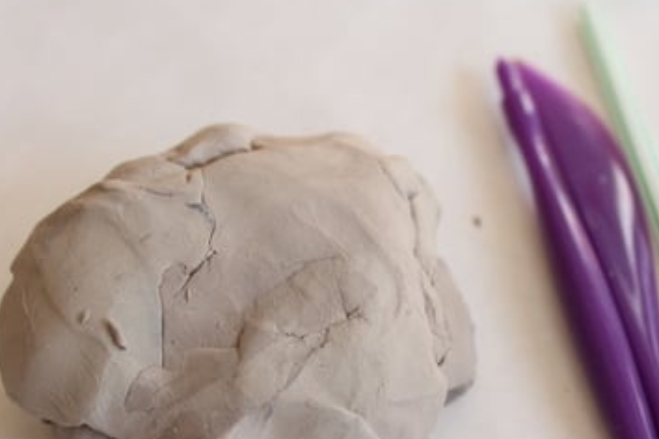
- depth of the ball of gray clay at column 242, row 330
Roughly is fine.
- Approximately 11 inches.
- How much distance separates the camera from point column 129, row 136? Roughly is fine.
- Approximately 13 inches.
- From the camera, how far is point column 384, row 376? Roughly is fine.
- Approximately 11 inches.
